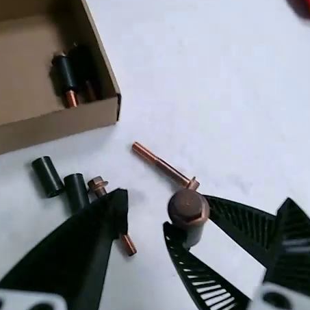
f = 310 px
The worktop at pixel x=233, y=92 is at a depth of 35 cm.
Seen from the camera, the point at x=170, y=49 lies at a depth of 36 cm.
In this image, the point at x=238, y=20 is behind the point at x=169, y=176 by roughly 10 cm.
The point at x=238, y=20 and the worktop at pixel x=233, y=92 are 11 cm apart.
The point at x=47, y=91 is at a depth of 31 cm.
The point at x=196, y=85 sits 35 cm from the camera.
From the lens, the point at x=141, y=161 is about 30 cm away.
